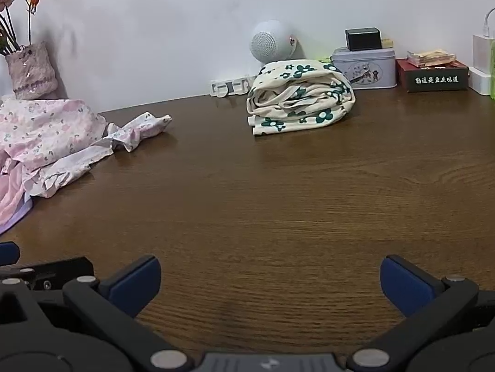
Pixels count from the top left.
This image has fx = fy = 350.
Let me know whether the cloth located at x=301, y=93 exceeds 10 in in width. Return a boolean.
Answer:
False
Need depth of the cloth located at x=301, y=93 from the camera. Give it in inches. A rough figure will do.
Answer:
17 in.
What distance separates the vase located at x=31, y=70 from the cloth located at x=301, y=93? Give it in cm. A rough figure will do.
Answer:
74 cm.
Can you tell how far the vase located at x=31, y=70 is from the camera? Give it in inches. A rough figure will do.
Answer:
28 in.
